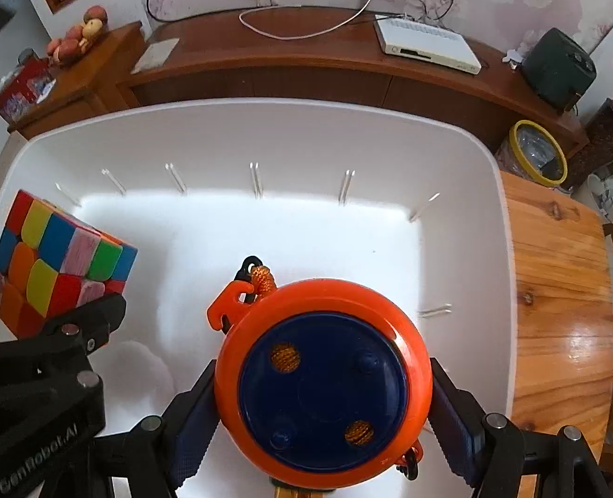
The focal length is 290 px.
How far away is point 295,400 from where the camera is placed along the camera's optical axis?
0.08 m

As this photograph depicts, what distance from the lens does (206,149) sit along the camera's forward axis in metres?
0.16

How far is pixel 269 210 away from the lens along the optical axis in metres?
0.20

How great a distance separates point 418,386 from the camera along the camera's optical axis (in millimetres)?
79

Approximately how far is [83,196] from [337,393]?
0.25 meters

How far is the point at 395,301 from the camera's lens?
18.0 centimetres

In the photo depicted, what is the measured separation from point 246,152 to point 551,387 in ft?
0.99

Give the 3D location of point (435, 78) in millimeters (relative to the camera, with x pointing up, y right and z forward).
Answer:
(514, 362, 682)

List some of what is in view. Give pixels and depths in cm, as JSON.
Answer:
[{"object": "orange reel", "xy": [322, 383], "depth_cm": 8.3}, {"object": "wooden tabletop", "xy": [558, 292], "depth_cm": 18.8}]

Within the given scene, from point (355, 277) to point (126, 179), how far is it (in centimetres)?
18.3

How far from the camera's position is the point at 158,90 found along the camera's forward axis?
2.527 feet

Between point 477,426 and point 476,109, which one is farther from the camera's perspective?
point 476,109

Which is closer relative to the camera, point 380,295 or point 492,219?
point 380,295

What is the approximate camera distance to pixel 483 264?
0.12 meters

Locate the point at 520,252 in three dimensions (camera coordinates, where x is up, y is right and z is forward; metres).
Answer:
(0.003, 0.182, 0.198)

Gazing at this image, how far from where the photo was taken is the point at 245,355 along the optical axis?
8.7 centimetres

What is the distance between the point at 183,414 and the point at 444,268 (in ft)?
0.50

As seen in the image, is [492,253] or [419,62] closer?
[492,253]
